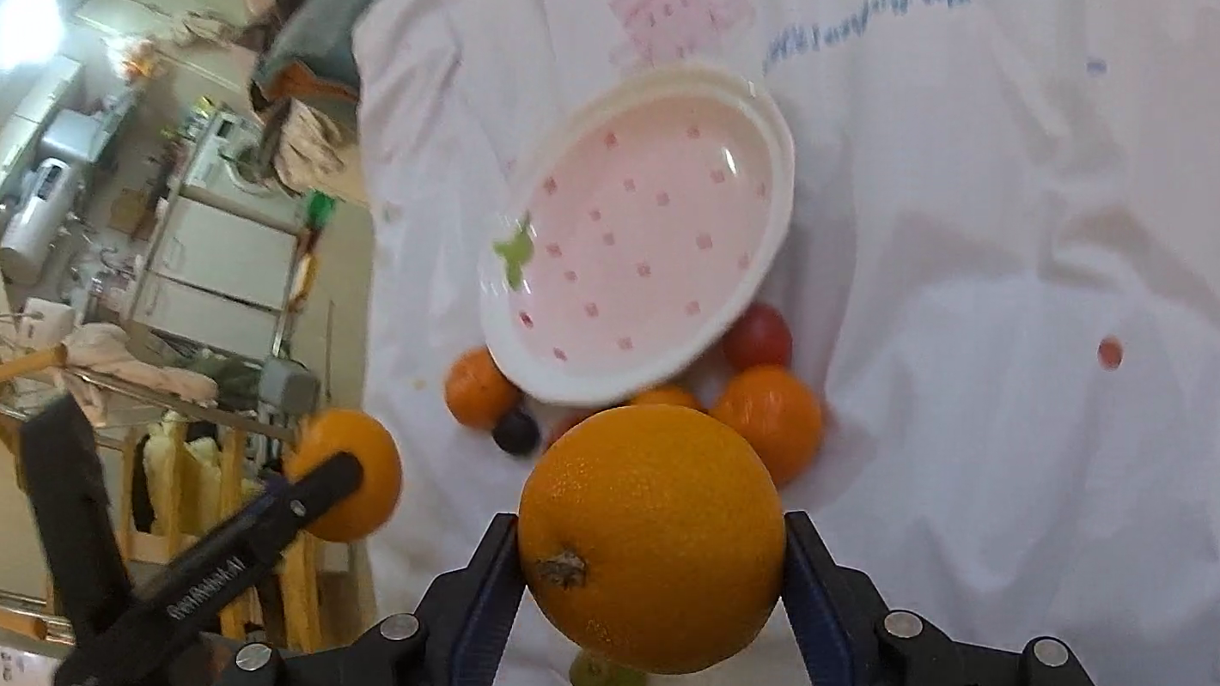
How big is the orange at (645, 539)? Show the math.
True size ≈ 5.3 cm
Opposite edges: (519, 539), (783, 539)
Size in the image = 783 − 519 = 264 px
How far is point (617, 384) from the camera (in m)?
0.23
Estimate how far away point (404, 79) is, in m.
0.46
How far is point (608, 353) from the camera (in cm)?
26.7
